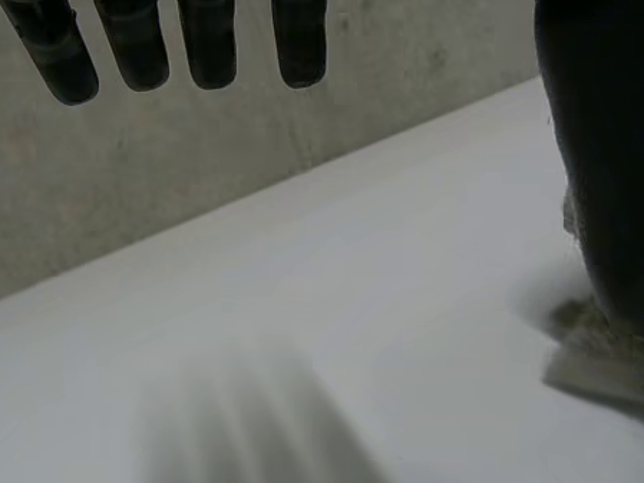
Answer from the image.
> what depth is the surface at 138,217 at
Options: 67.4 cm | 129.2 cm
67.4 cm
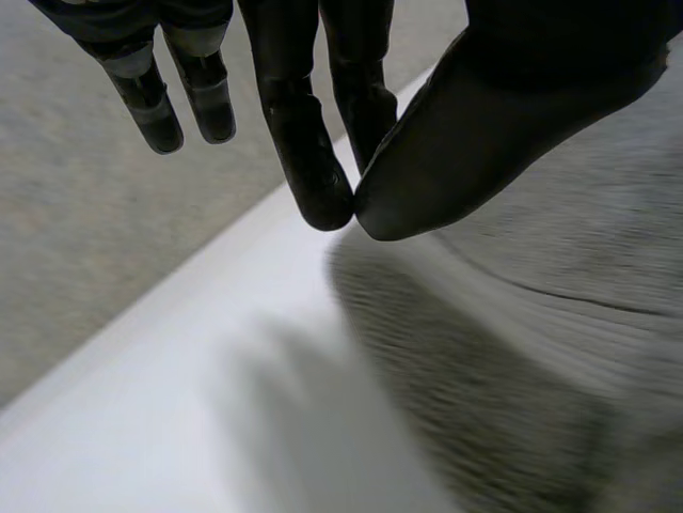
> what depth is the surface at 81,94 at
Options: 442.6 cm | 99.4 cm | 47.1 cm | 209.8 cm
47.1 cm
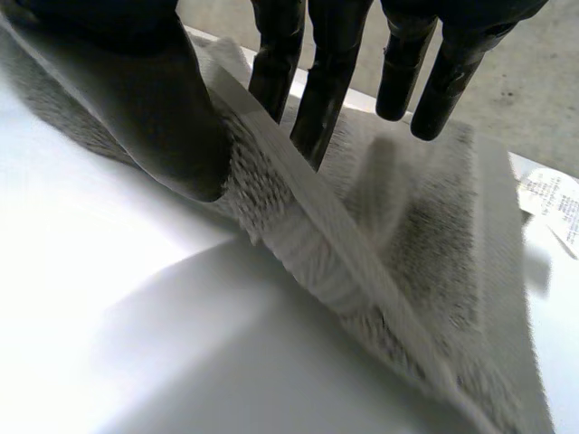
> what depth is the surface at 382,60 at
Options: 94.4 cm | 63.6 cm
63.6 cm
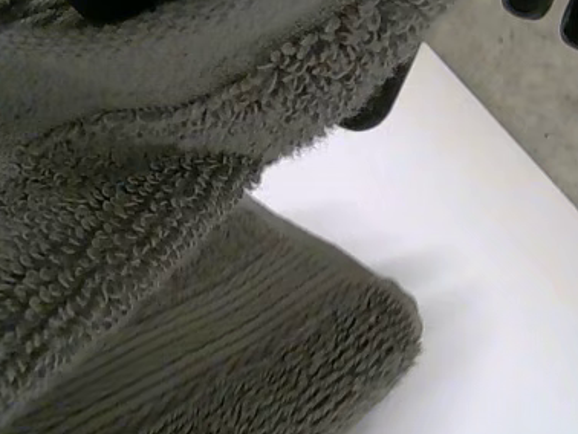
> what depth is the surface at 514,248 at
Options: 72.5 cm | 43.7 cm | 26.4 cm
43.7 cm
